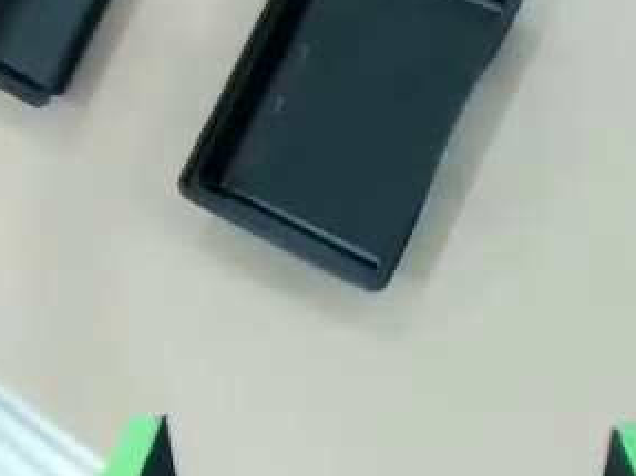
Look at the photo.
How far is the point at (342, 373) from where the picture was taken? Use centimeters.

44.7

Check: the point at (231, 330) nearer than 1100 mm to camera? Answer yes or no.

yes

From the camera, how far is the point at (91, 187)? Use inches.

20.5

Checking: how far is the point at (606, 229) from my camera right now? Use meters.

0.403

